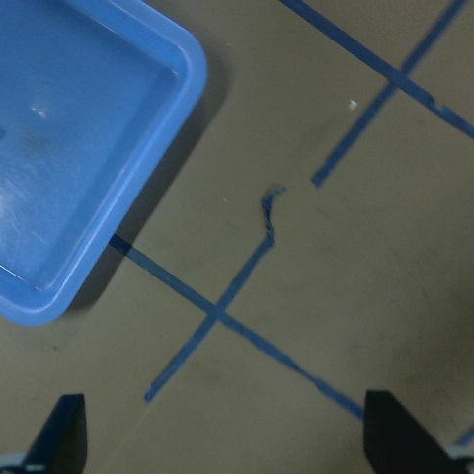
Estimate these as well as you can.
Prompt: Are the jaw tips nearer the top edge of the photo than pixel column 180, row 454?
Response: Yes.

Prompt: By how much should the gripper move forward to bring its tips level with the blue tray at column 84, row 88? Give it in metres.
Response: About 0.233 metres, forward only.

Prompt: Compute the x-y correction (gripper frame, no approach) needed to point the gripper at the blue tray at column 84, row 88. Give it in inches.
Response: You'd move 3.9 inches left and 6.3 inches up.

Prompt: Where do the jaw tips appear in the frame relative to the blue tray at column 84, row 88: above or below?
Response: In the frame, the jaw tips are below the blue tray at column 84, row 88.

